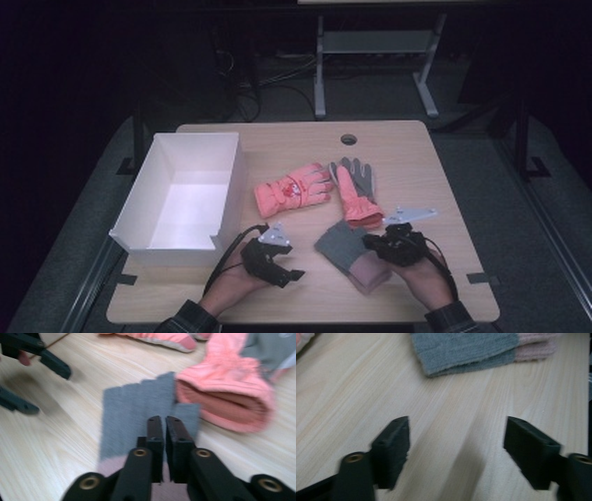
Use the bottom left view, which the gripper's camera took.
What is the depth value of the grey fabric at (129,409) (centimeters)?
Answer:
16.4 cm.
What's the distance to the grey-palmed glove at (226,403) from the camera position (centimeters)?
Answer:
15.2 cm.
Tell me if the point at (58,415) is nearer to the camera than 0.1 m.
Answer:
No.
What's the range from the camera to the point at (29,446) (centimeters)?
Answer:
18.8 cm.
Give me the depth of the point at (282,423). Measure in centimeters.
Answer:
16.3 cm.
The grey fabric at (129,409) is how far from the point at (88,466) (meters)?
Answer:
0.077 m.
